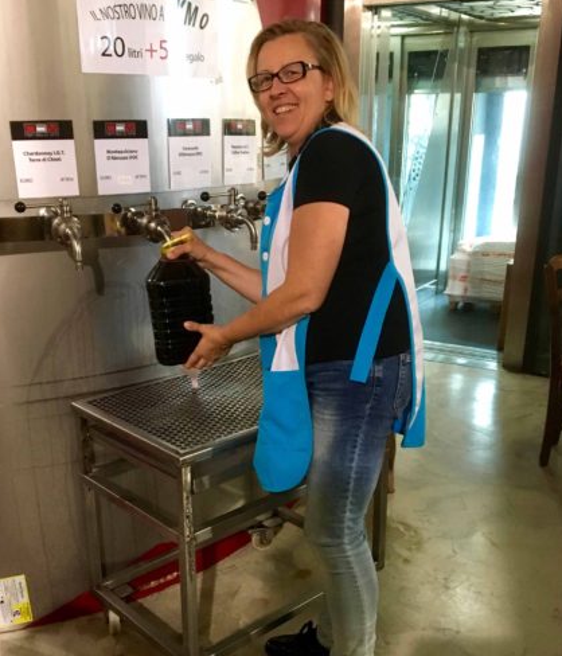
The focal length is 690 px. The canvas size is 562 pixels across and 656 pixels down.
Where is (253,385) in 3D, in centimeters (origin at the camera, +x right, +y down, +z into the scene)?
(-8, 16, 194)

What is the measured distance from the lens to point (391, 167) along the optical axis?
4913 mm

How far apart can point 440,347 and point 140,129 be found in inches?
123

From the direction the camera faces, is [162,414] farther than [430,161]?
No

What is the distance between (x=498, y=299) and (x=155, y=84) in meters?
3.79

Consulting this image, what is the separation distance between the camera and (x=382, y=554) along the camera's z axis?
86.9 inches

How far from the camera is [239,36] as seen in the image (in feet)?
6.43

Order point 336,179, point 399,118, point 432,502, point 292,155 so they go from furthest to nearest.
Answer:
1. point 399,118
2. point 432,502
3. point 292,155
4. point 336,179

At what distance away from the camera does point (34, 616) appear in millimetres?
1916

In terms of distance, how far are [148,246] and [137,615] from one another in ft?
3.24

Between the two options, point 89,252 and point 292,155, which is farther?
point 89,252

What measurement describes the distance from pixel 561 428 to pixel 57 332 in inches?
85.6

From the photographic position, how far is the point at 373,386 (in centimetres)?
138

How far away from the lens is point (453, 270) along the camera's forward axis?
5111mm

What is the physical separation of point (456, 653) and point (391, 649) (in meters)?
0.17

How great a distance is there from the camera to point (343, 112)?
1.38m

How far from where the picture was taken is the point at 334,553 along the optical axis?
57.4 inches

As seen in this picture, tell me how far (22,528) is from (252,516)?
25.2 inches

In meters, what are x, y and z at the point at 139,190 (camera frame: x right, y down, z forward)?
(-0.37, -0.36, 1.80)

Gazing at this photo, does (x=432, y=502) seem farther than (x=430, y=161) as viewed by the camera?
No

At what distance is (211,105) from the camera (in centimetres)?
192

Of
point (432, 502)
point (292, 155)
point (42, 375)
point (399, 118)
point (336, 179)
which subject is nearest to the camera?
point (336, 179)

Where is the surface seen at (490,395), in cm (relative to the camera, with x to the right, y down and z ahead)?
(111, 36, 370)
